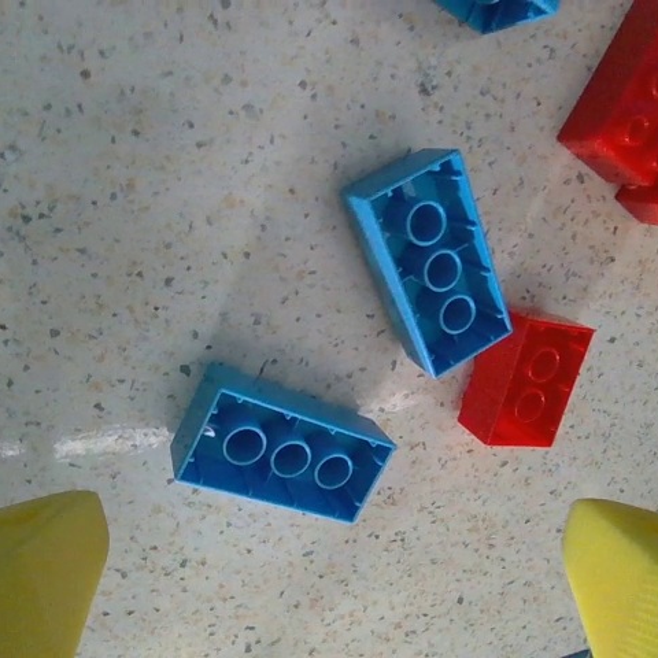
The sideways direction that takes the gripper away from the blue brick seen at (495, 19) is left.
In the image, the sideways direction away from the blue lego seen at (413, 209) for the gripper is left.
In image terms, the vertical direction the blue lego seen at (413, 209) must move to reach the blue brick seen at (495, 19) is up.
